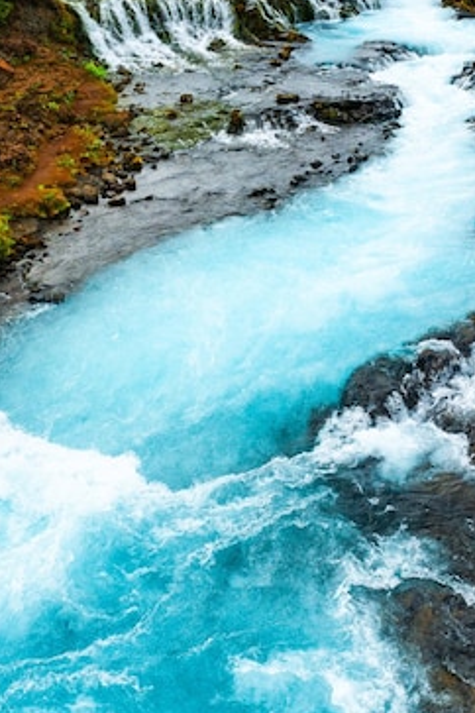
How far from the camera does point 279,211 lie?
19.7 m

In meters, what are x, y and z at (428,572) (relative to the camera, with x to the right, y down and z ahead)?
(2.62, 2.93, 10.56)

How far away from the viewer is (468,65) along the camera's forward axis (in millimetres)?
27676

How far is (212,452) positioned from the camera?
12.9 metres

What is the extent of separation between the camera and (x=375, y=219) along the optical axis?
1909 centimetres

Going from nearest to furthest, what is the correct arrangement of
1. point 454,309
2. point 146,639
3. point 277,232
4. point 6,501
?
point 146,639, point 6,501, point 454,309, point 277,232

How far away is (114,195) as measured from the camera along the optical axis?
812 inches

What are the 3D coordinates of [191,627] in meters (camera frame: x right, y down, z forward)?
(-0.61, 3.57, 10.31)

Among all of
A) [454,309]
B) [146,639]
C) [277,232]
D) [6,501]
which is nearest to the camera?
[146,639]

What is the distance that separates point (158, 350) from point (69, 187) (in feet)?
25.1

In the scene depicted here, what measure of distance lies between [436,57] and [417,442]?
22033 mm

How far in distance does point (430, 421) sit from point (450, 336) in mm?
2314

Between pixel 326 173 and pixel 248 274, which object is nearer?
pixel 248 274

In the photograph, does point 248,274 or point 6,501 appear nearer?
point 6,501

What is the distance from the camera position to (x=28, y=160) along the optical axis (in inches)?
848

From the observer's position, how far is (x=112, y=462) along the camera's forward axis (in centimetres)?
1280

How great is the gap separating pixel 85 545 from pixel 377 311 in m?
7.75

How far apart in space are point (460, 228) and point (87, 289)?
29.9 ft

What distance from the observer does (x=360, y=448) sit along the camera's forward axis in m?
12.6

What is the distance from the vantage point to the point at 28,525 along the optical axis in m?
11.7

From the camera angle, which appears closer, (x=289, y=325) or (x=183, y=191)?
(x=289, y=325)

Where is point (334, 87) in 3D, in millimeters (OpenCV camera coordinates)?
(3513, -9712, 26526)

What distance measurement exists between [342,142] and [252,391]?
11866mm
